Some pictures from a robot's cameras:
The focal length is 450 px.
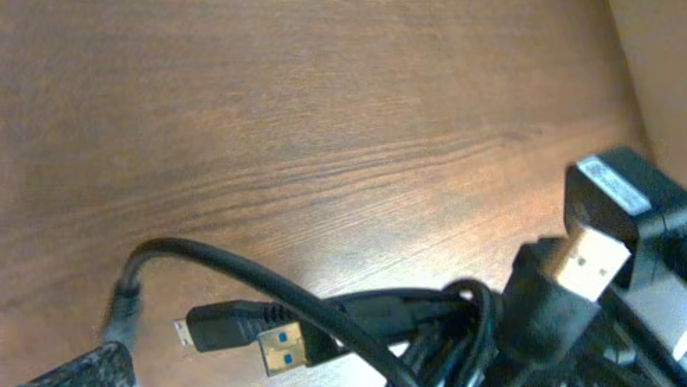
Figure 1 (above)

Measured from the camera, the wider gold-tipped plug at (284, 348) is 7 inches away.
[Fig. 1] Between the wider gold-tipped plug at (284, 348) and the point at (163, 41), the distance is 9 inches.
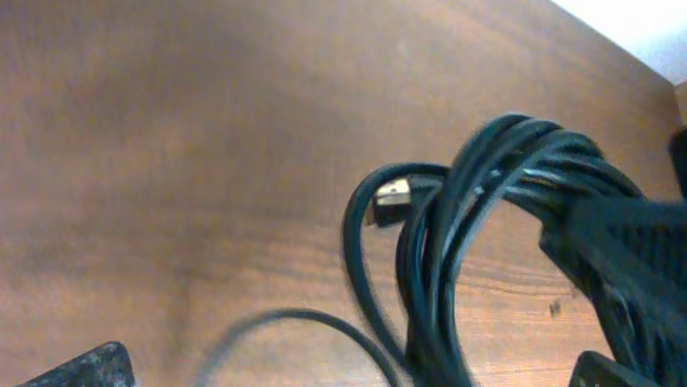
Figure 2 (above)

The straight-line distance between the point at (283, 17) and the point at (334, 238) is 7 inches.
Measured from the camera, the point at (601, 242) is 6 inches away.
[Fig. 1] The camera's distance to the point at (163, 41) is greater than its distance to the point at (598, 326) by 5 inches.
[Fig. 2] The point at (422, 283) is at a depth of 5 inches.
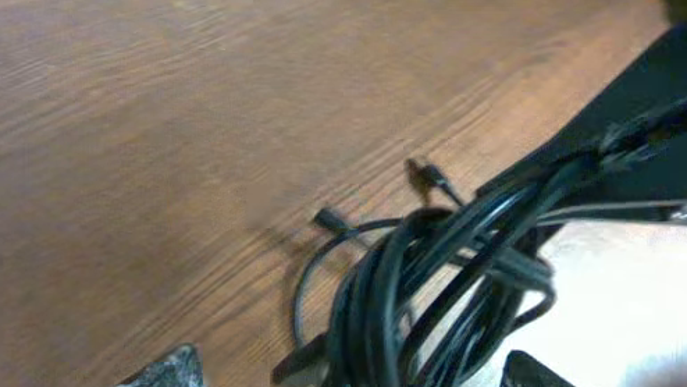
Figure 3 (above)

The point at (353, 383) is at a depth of 5 inches.
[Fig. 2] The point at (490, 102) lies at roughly 19 inches from the camera.
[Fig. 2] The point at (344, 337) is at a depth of 12 inches.
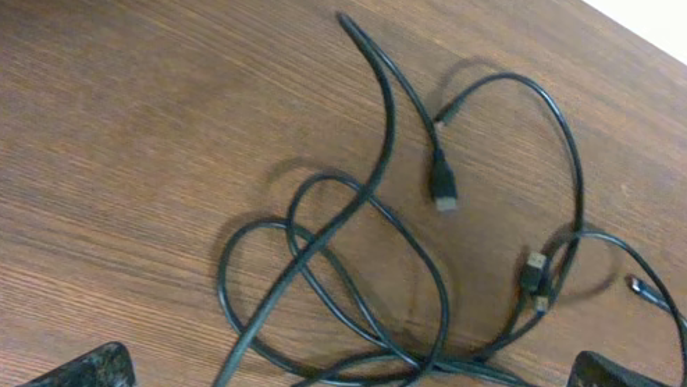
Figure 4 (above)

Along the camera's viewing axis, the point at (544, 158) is 16 inches out.
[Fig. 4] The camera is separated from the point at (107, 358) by 3 inches.
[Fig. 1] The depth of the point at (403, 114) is 17 inches.
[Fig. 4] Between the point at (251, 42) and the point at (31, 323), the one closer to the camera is the point at (31, 323).
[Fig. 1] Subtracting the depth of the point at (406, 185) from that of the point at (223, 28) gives -3 inches.
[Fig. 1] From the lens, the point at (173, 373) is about 11 inches away.
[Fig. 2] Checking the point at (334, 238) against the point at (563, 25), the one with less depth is the point at (334, 238).
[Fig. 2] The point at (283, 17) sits 14 inches from the camera.
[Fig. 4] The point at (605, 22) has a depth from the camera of 19 inches.
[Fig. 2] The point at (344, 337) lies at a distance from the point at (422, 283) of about 8 inches.
